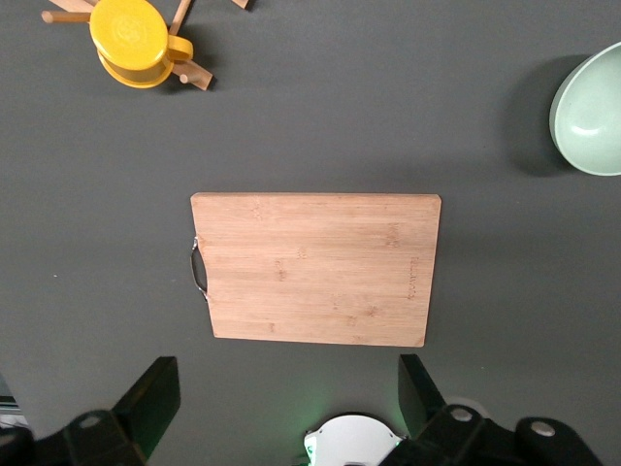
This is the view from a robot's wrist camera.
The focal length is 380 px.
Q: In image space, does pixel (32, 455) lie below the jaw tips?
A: yes
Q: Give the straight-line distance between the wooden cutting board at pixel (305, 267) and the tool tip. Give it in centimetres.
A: 37.1 cm
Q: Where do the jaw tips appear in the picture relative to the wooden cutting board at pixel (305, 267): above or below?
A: below
